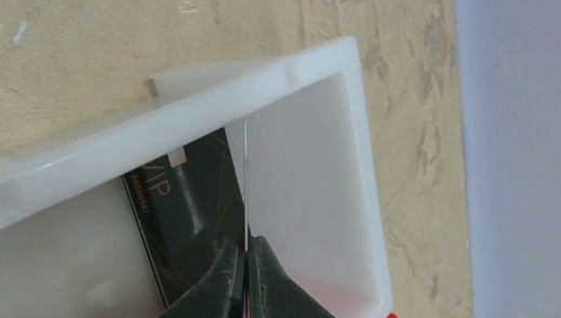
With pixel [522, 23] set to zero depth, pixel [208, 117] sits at -0.262 meters.
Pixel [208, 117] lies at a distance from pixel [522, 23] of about 0.348 meters.
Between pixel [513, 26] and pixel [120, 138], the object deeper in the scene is pixel [513, 26].
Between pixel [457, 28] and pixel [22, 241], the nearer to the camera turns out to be pixel [22, 241].
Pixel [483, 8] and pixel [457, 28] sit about 0.025 meters from each other.
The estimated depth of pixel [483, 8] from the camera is 0.402 meters.
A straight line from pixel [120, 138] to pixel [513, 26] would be 0.375 meters long.
